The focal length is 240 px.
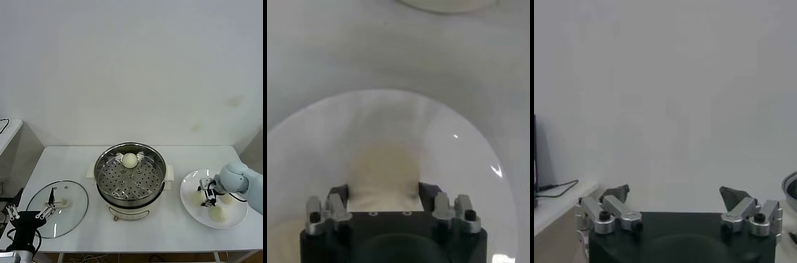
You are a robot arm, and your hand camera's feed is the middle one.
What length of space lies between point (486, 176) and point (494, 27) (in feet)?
0.593

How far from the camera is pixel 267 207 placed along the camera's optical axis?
19.6cm

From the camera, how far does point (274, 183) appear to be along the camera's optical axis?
0.648 ft

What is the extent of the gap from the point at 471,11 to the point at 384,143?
19.2 cm

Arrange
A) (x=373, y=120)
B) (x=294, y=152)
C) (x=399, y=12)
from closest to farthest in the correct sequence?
1. (x=294, y=152)
2. (x=373, y=120)
3. (x=399, y=12)

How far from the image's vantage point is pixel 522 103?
0.318 m

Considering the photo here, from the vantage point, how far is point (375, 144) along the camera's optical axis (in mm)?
236

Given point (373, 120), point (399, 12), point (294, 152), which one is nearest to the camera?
point (294, 152)

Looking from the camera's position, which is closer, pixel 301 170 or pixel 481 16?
pixel 301 170

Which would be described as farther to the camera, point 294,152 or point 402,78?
point 402,78

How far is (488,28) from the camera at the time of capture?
30.0 centimetres

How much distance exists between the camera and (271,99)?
8.23 inches

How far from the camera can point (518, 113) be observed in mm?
315

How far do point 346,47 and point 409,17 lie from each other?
0.264ft

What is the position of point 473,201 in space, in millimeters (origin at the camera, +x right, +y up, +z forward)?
(84, -80, 276)

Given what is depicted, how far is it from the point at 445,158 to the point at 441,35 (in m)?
0.139

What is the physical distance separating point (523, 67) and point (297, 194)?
1.015 ft

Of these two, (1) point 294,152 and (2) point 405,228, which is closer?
(2) point 405,228

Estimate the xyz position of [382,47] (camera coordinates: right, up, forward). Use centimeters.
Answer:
(-1.8, 8.9, 25.0)

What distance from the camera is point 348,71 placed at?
236 mm

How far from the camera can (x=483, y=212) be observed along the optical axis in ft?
0.919

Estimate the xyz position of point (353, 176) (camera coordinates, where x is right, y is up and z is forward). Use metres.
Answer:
(-0.046, -0.046, 0.237)

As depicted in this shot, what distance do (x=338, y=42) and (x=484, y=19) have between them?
182 millimetres
